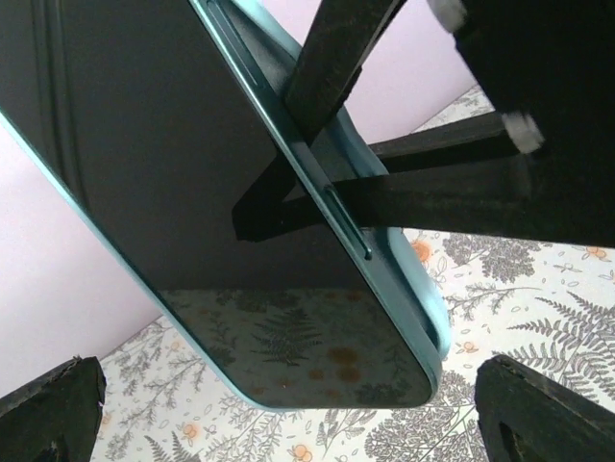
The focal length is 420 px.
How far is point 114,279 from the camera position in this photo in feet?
1.386

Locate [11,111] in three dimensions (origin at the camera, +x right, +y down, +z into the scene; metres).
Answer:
(-0.073, -0.029, 0.097)

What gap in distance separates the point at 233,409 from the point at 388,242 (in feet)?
1.121

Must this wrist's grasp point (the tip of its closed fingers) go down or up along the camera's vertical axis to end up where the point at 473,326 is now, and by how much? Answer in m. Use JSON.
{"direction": "down", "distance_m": 0.054}

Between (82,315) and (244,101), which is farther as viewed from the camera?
(82,315)

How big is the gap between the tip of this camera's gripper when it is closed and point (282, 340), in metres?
0.019

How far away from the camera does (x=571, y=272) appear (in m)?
0.408

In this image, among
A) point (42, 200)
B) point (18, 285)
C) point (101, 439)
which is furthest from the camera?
point (101, 439)

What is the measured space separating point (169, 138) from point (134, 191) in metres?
0.020

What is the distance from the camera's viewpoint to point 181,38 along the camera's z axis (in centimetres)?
7.7

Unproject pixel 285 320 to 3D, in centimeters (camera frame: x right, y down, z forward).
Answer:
(-0.6, 2.3, 10.8)

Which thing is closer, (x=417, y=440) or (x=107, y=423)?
(x=417, y=440)

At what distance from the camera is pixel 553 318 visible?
1.253 feet

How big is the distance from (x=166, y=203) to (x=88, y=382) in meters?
0.044

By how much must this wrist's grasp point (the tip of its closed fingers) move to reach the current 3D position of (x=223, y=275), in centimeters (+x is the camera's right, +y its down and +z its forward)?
(-1.8, -2.2, 1.4)

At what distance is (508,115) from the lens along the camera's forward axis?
6.3 cm

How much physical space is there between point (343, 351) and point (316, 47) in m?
0.071

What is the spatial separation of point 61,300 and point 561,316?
468 millimetres

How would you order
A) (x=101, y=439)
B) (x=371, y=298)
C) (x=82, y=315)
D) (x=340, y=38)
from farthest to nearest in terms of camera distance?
(x=82, y=315), (x=101, y=439), (x=371, y=298), (x=340, y=38)

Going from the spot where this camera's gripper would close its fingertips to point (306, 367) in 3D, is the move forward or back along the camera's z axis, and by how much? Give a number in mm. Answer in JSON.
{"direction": "forward", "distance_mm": 20}

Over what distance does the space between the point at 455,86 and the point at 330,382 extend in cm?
60.3

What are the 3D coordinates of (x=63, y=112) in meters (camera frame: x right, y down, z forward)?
(-0.057, -0.028, 0.093)

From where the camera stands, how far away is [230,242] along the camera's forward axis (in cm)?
10.2

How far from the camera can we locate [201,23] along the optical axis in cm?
7.5

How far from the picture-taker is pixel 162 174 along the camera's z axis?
0.317ft

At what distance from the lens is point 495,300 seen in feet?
1.326

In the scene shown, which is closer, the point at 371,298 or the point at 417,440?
the point at 371,298
